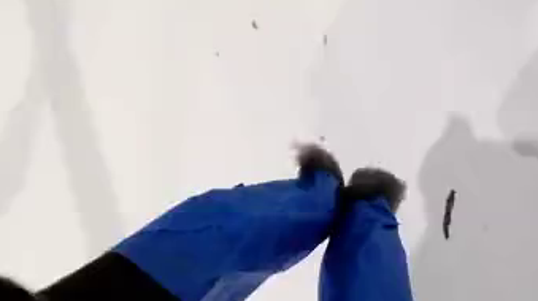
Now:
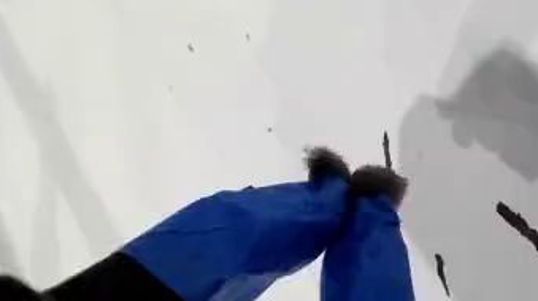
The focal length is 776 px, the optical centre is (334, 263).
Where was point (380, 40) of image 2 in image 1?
[476, 103]
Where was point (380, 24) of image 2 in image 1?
[481, 88]
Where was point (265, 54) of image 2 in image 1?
[341, 66]
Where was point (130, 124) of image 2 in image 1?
[158, 72]
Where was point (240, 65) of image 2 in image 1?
[308, 65]
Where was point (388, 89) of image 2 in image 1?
[469, 152]
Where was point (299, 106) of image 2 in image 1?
[363, 131]
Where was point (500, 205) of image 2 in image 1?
out of view
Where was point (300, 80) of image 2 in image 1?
[374, 106]
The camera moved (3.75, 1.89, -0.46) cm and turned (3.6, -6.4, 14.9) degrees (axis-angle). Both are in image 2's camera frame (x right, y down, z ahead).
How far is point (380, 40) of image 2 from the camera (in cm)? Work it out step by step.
Same point in image 1: (476, 103)
Lens distortion: small
Without the rotation = (476, 103) rotated by (-3.6, 6.4, -14.9) degrees = (524, 107)
Parallax in x = 524 - 380 = 144 px
Pixels from centre = 524 - 334 = 190 px
Depth = (focal length · move right - pixels from centre · move ahead) / parallax = (776 · 3.75 - 190 · (-0.46)) / 144 = (2910 - (-87.4)) / 144 = 2997.4 / 144 = 20.8 cm
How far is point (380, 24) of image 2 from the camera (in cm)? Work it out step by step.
Same point in image 1: (481, 88)
Lens distortion: small
Without the rotation = (481, 88) rotated by (-3.6, 6.4, -14.9) degrees = (525, 91)
Parallax in x = 525 - 380 = 145 px
Pixels from centre = 525 - 334 = 191 px
Depth = (focal length · move right - pixels from centre · move ahead) / parallax = (776 · 3.75 - 191 · (-0.46)) / 145 = (2910 - (-87.86)) / 145 = 2997.86 / 145 = 20.7 cm
